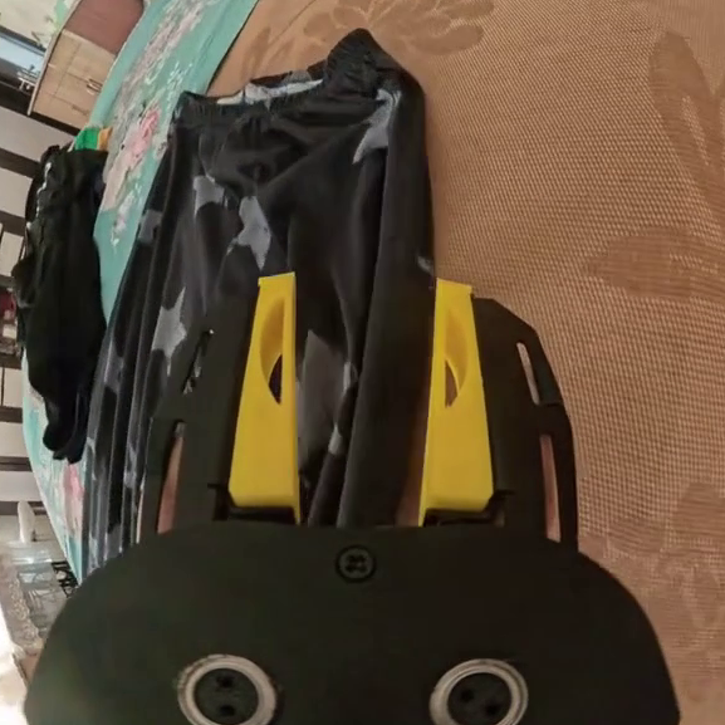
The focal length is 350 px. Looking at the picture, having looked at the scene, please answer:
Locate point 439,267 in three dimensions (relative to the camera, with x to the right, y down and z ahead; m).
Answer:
(0.041, -0.049, 0.179)

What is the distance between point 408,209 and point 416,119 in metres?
0.063

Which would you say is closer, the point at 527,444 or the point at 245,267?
the point at 527,444

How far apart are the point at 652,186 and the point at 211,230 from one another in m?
0.329

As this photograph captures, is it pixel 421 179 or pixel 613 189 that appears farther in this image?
pixel 421 179

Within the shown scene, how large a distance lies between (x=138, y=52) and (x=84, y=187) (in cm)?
61.6

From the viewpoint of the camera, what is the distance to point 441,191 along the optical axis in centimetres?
17.7

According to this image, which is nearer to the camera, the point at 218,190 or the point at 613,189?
the point at 613,189

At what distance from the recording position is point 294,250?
0.215 meters

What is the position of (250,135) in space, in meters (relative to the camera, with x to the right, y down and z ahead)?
(-0.098, -0.192, 0.252)

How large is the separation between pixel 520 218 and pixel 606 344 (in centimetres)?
7.3

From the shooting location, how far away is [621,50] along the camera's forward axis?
0.356 feet

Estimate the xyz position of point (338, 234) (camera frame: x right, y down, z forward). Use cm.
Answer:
(-1.5, -7.8, 20.7)

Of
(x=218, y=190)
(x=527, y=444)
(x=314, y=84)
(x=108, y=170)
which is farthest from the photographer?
(x=108, y=170)

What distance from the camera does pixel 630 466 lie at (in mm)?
129

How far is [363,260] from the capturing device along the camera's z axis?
0.641 feet

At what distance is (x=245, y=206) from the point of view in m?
0.266

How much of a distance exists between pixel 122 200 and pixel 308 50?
16.17 inches

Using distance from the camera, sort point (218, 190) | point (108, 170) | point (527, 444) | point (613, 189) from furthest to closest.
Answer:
point (108, 170) → point (218, 190) → point (613, 189) → point (527, 444)

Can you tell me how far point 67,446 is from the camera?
1.498 ft

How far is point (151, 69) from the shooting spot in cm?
52.4

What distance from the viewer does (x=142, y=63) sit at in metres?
0.602

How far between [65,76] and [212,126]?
1.963 meters
